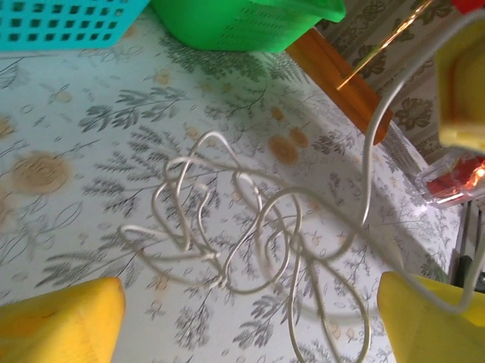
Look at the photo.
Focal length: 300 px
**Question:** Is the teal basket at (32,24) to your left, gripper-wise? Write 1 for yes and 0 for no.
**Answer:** 1

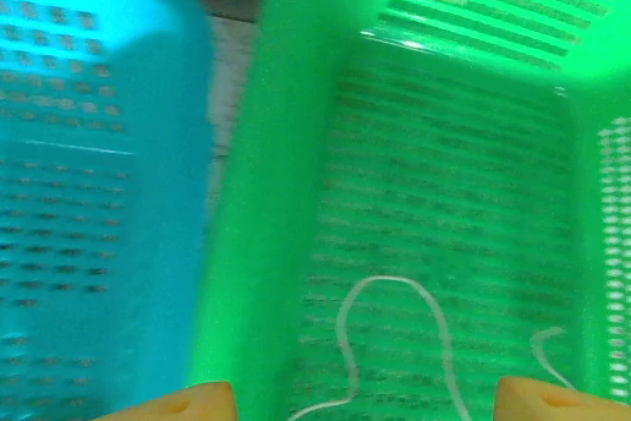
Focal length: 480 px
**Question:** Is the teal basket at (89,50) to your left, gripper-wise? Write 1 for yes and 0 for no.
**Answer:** 1

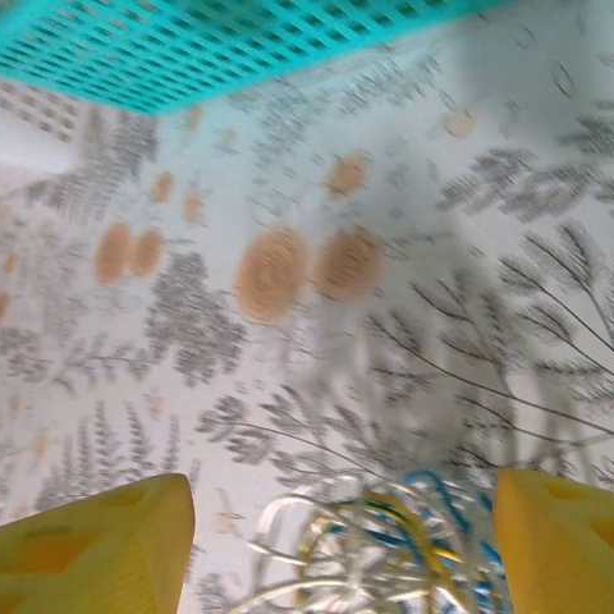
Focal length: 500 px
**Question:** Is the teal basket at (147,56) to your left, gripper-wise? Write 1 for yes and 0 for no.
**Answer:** 1

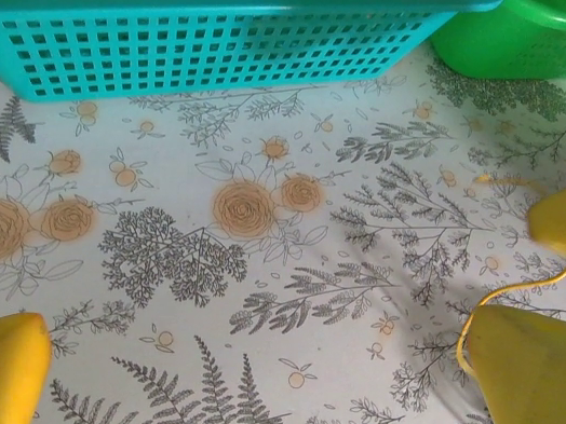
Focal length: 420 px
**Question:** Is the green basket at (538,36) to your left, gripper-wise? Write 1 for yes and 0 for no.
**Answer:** 0

